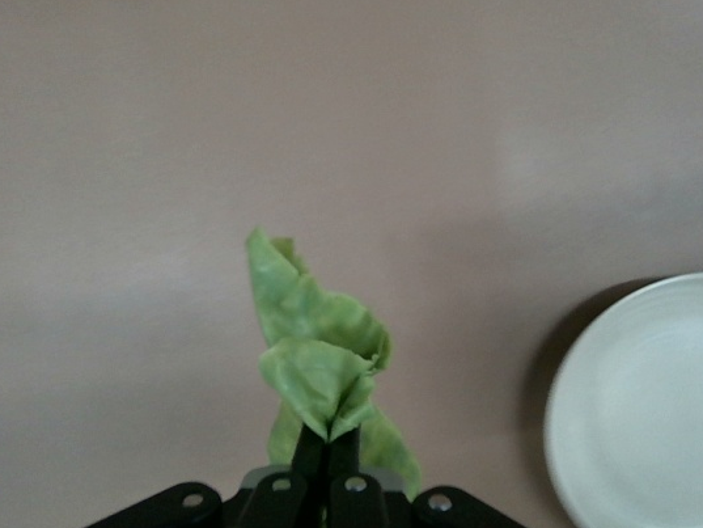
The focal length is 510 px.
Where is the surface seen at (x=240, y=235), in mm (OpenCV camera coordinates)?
(-77, -20, 352)

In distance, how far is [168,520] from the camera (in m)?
0.106

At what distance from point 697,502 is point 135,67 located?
48.1 cm

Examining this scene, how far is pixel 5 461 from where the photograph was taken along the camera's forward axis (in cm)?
37.0

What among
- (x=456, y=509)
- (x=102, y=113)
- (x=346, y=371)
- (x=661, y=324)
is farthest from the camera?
(x=102, y=113)

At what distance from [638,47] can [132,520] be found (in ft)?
1.245

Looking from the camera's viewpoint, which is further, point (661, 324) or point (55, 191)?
point (55, 191)

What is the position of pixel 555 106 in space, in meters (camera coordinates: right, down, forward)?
(0.136, -0.105, 0.334)

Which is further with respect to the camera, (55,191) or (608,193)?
(55,191)

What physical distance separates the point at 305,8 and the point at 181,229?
173 millimetres

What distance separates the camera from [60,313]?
1.191 feet

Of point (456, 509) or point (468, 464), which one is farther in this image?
point (468, 464)

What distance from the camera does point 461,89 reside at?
33.9 cm

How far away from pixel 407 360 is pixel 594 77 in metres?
0.227

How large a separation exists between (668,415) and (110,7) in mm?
470

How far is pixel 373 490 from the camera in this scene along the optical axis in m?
0.117

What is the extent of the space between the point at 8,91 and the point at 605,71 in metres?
0.411

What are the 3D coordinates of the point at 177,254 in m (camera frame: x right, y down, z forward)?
(-0.121, -0.006, 0.356)

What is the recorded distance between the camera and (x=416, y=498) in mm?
114

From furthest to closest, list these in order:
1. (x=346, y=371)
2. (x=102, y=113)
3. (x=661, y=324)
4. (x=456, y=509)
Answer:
1. (x=102, y=113)
2. (x=661, y=324)
3. (x=346, y=371)
4. (x=456, y=509)

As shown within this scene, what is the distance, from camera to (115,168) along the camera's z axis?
35.7 centimetres

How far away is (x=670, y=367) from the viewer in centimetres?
33.0

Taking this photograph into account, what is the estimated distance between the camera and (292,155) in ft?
1.142
